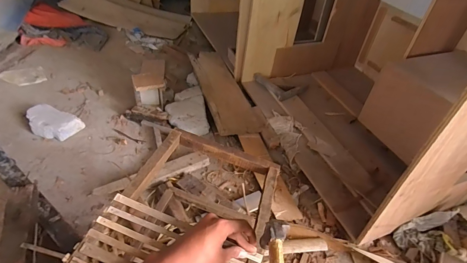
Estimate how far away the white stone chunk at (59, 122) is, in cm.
115.7
